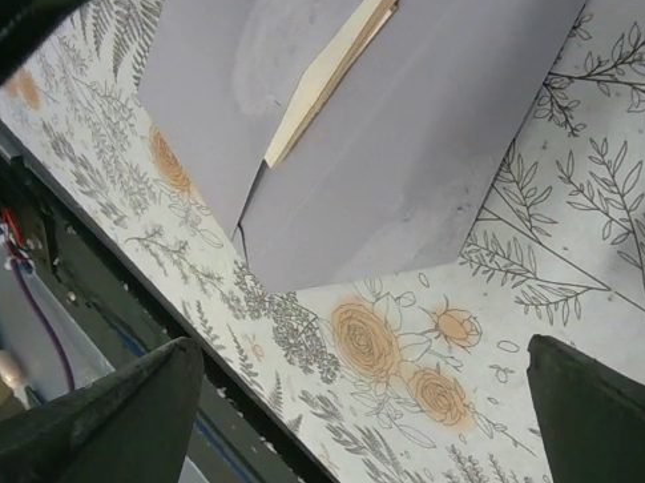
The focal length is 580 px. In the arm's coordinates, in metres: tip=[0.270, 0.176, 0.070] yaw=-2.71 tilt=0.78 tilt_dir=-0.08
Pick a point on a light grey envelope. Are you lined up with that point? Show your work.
Light grey envelope: pixel (257, 7)
Going straight down, the gripper lands at: (496, 256)
Gap right in the picture ≈ -0.106 m
Gap up in the picture ≈ 0.071 m
Picture right, in the arm's axes = (cos(yaw), sin(yaw)) = (cos(-2.71), sin(-2.71)) = (-0.908, -0.418)
Picture up, in the arm's axes = (-sin(yaw), cos(yaw)) = (0.418, -0.908)
Move = gap right × picture right + gap up × picture up = -0.106 × (-0.908, -0.418) + 0.071 × (0.418, -0.908) = (0.126, -0.020) m
Goal = tip + move = (0.270, 0.176) + (0.126, -0.020) = (0.396, 0.156) m
Distance to move = √(0.126² + (-0.020)²) = 0.128 m
Lined up (within 0.02 m)? 0.128 ≥ 0.02, so no
